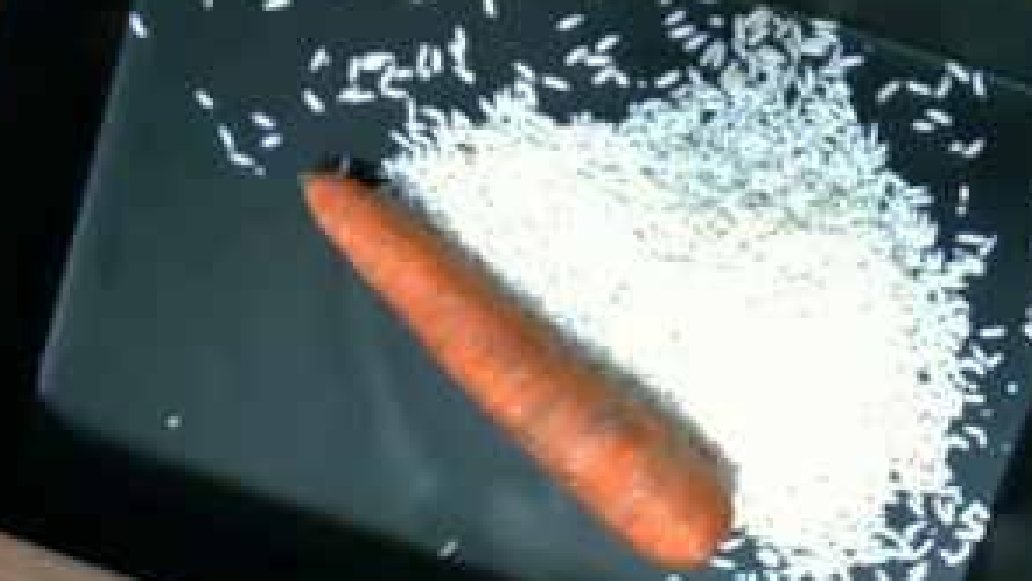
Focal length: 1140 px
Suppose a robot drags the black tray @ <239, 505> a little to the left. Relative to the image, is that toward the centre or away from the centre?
Away from the centre.
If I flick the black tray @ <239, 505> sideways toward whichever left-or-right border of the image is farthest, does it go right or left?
Right.
